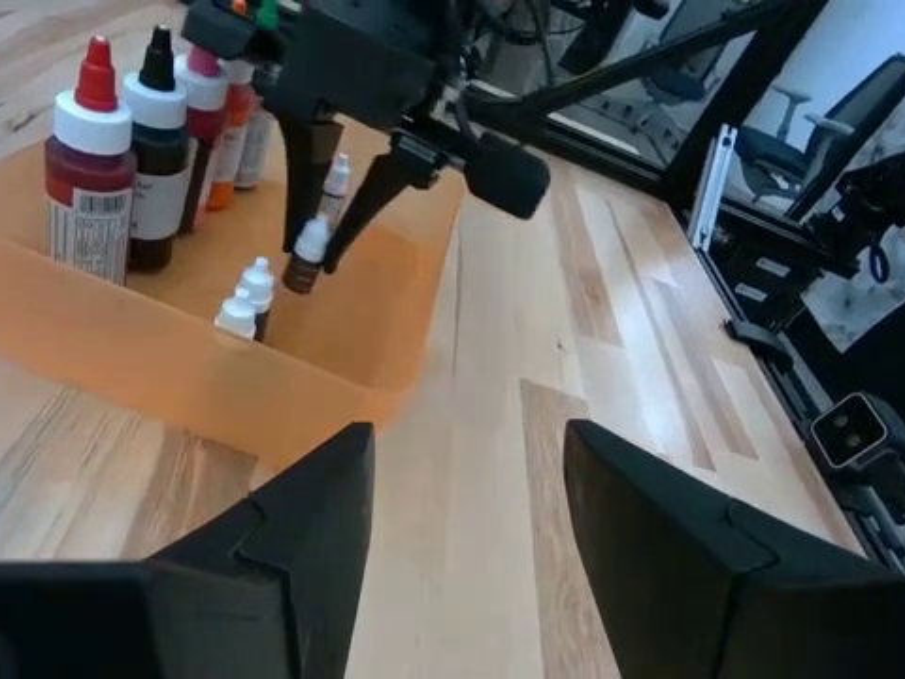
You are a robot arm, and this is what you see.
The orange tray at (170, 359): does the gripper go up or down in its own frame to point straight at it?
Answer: down
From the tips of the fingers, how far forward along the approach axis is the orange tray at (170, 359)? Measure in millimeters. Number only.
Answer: 123
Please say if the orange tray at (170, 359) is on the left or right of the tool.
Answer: left
